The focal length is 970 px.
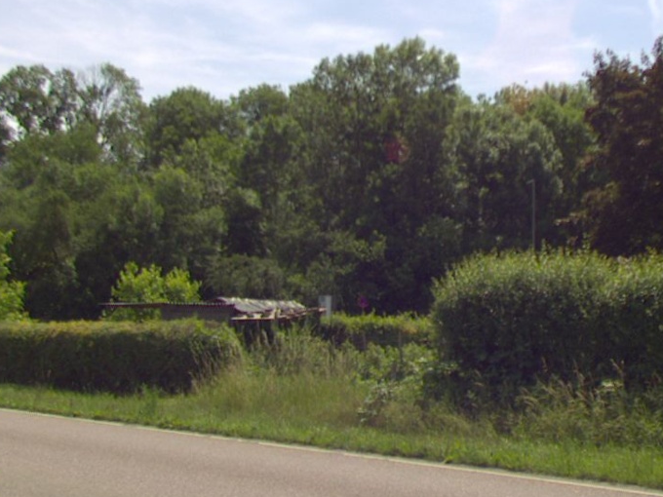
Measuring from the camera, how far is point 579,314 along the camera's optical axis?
12.5m

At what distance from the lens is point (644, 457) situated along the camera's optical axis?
9.72 m

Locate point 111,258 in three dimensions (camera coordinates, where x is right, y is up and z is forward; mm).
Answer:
(-14533, -723, 65291)

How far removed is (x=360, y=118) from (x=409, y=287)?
70.8ft

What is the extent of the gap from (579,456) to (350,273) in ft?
147

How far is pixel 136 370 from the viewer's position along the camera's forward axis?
19497 millimetres

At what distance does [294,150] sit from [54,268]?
1937 centimetres

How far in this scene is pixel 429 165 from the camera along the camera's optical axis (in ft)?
199

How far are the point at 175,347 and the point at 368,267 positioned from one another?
38.5 m

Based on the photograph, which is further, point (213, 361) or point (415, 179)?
point (415, 179)

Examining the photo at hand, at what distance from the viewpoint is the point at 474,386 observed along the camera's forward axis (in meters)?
13.2

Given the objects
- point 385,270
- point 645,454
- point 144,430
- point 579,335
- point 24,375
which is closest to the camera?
point 645,454

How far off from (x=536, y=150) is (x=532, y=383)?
150ft

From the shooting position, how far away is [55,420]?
14.8 metres

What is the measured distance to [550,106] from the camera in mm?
62651

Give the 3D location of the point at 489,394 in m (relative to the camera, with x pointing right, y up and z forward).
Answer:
(2.12, -1.89, 12.85)

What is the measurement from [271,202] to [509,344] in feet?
196

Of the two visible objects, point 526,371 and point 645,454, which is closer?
point 645,454

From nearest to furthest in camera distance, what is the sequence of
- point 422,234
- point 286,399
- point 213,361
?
point 286,399 → point 213,361 → point 422,234

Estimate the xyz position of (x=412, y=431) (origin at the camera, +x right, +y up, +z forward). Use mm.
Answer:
(1101, -2362, 12835)

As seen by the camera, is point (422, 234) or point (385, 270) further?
point (422, 234)

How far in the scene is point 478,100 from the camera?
6868 centimetres

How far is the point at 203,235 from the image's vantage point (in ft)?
207
